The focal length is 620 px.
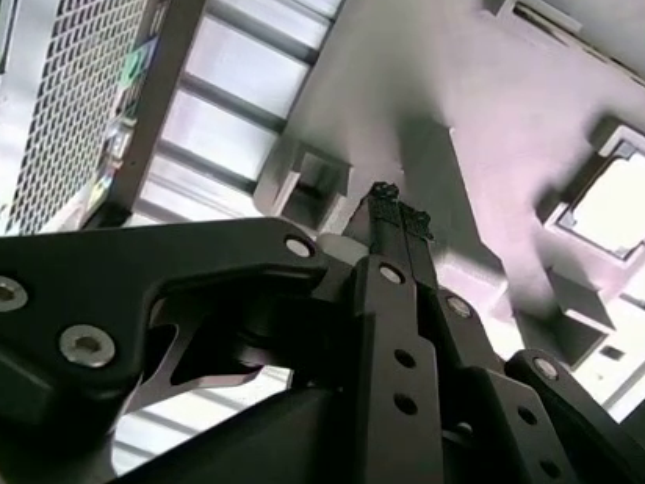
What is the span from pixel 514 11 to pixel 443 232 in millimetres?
120

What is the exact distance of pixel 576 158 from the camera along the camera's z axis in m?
0.325

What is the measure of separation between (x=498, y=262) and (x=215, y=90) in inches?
7.32

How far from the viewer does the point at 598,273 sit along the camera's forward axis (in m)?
0.358

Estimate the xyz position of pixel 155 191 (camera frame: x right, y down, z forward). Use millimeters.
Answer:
(-94, -28, 357)

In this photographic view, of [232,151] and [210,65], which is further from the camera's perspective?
[232,151]

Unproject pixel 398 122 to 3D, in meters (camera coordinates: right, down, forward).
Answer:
(0.039, -0.061, 0.322)

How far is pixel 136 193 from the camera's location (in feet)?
1.113

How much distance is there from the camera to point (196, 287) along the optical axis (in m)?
0.094

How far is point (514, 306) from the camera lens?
37.3 cm

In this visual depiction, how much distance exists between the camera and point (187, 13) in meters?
0.292

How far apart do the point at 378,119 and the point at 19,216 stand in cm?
17.9

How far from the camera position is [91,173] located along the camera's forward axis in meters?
0.284

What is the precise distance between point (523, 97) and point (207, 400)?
0.285 meters

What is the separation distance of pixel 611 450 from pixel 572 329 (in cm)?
27.7

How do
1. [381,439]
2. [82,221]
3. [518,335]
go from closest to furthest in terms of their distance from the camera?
[381,439] < [82,221] < [518,335]

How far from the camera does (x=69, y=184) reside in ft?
0.849

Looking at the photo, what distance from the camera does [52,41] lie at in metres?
0.176

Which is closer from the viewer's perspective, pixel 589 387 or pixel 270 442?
pixel 270 442

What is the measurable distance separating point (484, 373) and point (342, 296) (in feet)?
0.099

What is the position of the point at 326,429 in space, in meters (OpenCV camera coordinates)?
(0.001, 0.025, 0.081)

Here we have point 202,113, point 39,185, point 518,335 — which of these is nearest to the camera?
point 39,185

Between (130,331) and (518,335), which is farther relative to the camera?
(518,335)
